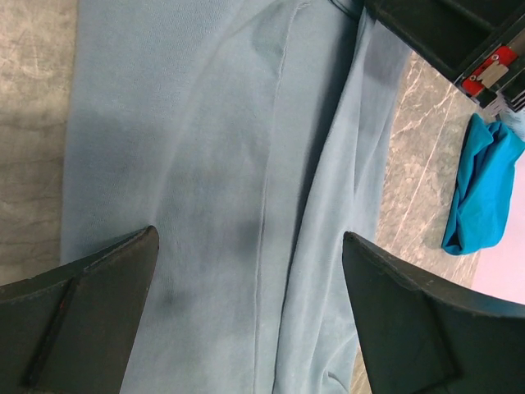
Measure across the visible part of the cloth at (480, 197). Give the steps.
Physical size ≈ 19.6 cm
Edges: (467, 253), (500, 121)
Apparent size = sqrt((500 - 467)^2 + (253 - 121)^2) = 136 px
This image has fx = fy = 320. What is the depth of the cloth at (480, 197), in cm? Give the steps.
Depth = focal length * physical size / apparent size = 320 * 19.6 / 136 = 46.1 cm
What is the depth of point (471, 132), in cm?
43.5
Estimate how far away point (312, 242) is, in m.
0.237
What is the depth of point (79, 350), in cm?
8.7
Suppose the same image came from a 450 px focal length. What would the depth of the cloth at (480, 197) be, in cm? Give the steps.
Depth = focal length * physical size / apparent size = 450 * 19.6 / 136 = 64.9 cm
